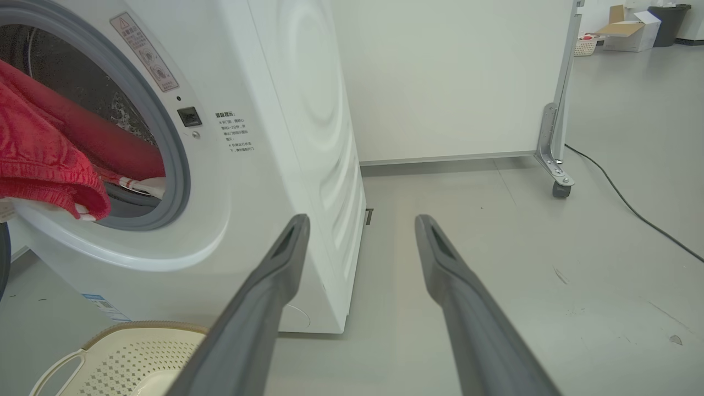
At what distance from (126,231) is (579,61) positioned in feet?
8.846

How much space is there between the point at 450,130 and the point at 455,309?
87.6cm

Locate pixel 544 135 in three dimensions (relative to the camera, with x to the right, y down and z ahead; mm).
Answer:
(605, -193, 827)

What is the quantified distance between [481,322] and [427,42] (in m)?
0.818

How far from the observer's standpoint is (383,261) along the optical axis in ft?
2.210

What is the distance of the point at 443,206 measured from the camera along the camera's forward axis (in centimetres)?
81.5

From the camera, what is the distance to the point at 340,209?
0.525 meters

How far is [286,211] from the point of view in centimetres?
33.5

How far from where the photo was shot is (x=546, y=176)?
2.782 feet

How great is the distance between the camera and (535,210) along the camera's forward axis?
0.736 m

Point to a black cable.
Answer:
(632, 209)

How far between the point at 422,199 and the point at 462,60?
0.412 m

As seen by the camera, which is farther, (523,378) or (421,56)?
(421,56)

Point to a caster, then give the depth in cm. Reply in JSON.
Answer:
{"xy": [560, 190], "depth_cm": 74.3}

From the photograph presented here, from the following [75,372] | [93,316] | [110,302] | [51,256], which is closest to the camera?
[75,372]

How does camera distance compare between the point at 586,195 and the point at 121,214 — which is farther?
the point at 586,195

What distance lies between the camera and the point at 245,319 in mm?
62

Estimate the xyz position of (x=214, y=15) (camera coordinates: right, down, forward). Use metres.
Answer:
(-0.113, -0.152, 0.220)

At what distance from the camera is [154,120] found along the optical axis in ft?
0.975
